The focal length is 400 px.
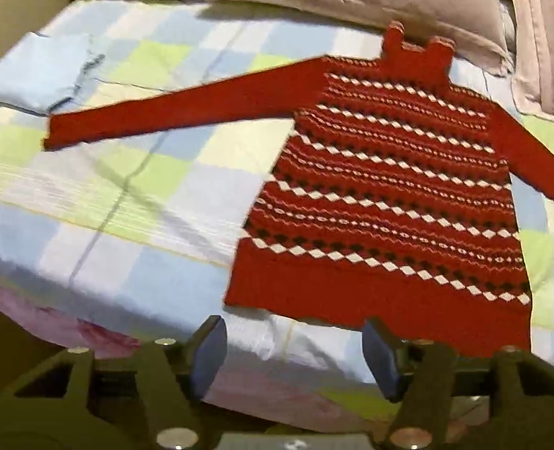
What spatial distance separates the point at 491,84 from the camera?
0.759m

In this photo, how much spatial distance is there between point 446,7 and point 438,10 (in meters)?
0.021

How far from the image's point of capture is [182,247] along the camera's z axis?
0.507m

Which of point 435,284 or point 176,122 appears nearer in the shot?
point 435,284

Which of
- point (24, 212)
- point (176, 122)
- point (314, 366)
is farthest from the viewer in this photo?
point (176, 122)

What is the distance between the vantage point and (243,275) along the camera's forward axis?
477 mm

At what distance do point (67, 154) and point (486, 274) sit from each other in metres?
0.673

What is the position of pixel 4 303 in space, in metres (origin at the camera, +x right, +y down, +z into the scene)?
(-0.523, 0.147, 0.623)

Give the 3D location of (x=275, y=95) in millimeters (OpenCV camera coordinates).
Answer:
(-5, -232, 692)

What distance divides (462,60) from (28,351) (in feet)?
4.621

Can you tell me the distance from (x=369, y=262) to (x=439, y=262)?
97 mm

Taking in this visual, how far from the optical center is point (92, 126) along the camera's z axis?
0.641m

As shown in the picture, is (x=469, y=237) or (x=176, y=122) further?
(x=176, y=122)

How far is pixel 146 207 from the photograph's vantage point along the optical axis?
1.784ft

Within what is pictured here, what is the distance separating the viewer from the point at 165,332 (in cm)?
46.8

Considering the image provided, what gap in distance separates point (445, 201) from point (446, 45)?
444mm

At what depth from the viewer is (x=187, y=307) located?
46.4cm

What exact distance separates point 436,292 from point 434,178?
0.653ft

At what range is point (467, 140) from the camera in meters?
0.641

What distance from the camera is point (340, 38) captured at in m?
0.830

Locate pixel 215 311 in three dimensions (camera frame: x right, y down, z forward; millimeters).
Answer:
(-73, 102, 461)

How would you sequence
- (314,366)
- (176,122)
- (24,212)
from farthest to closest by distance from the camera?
(176,122), (24,212), (314,366)

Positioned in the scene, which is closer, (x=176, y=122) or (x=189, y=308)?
(x=189, y=308)
